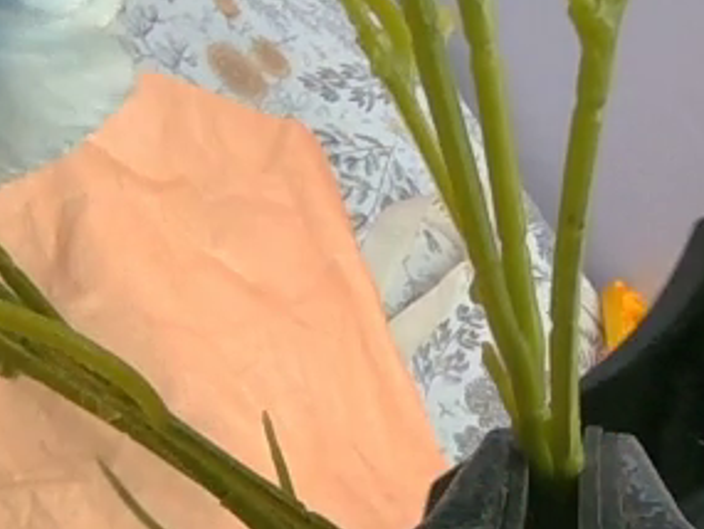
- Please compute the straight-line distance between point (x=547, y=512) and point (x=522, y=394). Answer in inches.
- About 0.5 inches.
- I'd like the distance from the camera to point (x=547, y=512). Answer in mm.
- About 114 millimeters.
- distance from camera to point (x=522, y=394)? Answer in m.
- About 0.120 meters.
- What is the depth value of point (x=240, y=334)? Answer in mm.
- About 461 millimeters.
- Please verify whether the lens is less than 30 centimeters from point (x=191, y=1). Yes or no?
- No.
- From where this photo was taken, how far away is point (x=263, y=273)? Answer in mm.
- About 493 millimeters.
